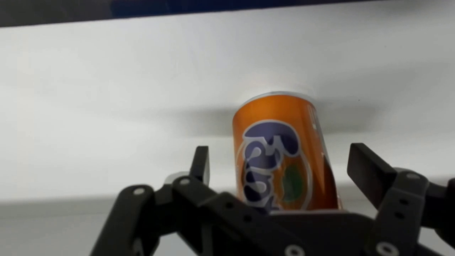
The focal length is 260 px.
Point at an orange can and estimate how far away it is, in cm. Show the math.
Pixel: (273, 117)
Endpoints: (234, 156), (325, 149)
Span in pixels = √((325 - 234)² + (156 - 149)²) = 91 px
Physical span ≈ 5.2 cm
Distance = focal length · physical span / span in pixels = 260 · 5.2 / 91 = 14.9 cm
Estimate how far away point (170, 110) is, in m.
0.17
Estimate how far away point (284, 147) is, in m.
0.14
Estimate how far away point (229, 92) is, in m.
0.16
